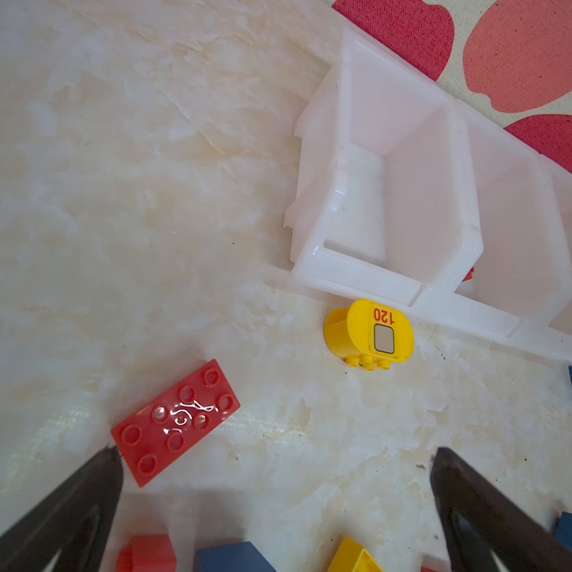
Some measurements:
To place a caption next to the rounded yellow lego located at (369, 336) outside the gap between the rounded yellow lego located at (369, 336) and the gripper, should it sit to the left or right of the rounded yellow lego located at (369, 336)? right
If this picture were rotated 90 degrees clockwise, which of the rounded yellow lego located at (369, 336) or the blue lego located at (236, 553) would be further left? the blue lego
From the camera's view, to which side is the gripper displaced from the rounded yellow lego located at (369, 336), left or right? left
